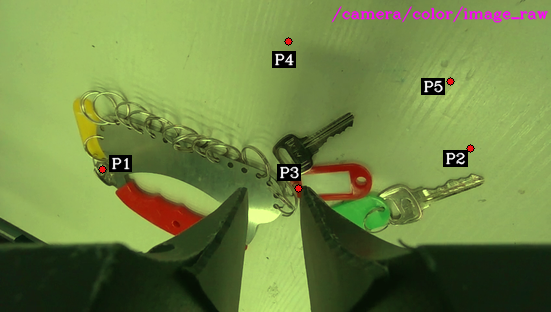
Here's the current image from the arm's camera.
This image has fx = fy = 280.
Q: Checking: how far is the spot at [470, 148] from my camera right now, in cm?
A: 13.9
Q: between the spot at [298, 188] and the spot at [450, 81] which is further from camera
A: spot at [298, 188]
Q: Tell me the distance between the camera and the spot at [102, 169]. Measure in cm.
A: 23.5
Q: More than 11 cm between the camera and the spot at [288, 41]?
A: yes
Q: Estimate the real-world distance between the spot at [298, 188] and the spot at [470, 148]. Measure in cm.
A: 9.6
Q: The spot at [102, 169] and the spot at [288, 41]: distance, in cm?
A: 19.1
